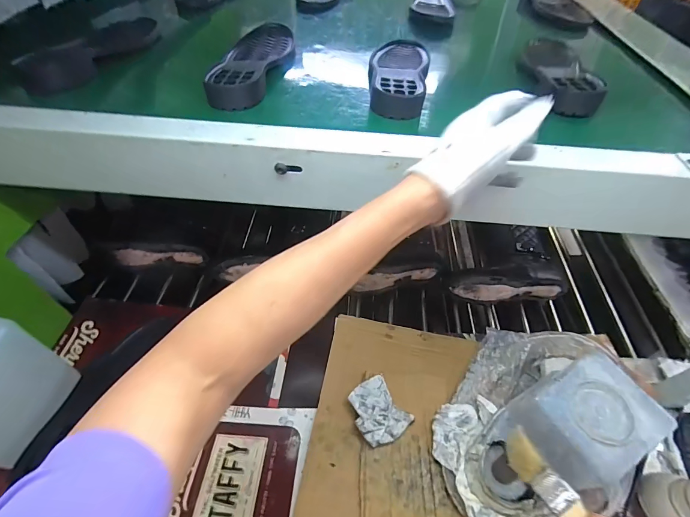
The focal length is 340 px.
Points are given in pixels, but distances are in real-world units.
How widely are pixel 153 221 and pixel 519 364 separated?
763mm

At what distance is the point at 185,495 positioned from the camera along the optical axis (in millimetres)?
429

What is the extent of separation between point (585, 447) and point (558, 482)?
0.137 m

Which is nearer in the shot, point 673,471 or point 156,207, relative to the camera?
point 673,471

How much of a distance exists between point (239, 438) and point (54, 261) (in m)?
0.442

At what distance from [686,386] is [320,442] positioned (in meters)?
0.530

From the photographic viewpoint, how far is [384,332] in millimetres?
573

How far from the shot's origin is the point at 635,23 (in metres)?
0.680

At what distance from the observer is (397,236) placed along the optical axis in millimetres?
275

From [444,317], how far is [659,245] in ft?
1.629

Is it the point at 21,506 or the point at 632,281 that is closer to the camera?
the point at 21,506

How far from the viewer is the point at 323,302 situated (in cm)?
27.1

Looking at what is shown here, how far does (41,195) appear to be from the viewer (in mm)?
514

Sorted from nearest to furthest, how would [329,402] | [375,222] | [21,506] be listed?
[21,506]
[375,222]
[329,402]

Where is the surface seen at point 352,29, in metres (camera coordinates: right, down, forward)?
(0.014, -0.402, 0.597)

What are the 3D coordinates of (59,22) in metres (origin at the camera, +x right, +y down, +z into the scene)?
(-0.462, -0.383, 0.553)

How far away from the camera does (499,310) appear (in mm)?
912

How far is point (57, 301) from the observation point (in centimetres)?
59.6

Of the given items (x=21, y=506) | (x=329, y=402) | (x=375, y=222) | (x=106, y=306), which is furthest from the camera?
(x=106, y=306)

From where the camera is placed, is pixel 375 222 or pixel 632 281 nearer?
pixel 375 222

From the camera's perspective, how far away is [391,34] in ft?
1.994

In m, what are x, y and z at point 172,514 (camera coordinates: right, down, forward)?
(-0.212, 0.315, 0.420)

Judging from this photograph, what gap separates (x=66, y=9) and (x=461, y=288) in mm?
833
